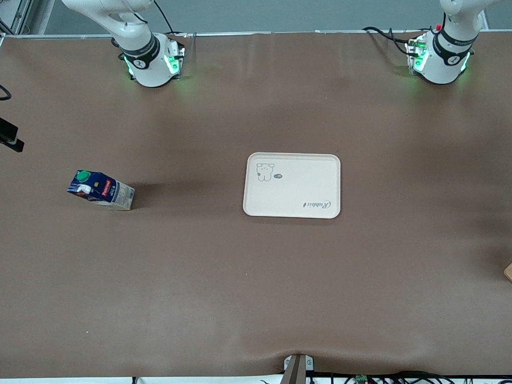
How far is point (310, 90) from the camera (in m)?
1.255
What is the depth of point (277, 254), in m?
1.062
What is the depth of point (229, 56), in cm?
132.5
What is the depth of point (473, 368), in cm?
94.4
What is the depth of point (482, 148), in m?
1.171
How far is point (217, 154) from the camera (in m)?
1.185
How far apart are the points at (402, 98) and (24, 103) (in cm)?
136.5
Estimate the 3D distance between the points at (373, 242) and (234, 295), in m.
0.442
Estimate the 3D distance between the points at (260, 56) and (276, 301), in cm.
87.8
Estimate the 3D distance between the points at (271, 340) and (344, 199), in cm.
46.7
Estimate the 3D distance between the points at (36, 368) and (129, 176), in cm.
59.3
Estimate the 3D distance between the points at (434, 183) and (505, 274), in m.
0.332
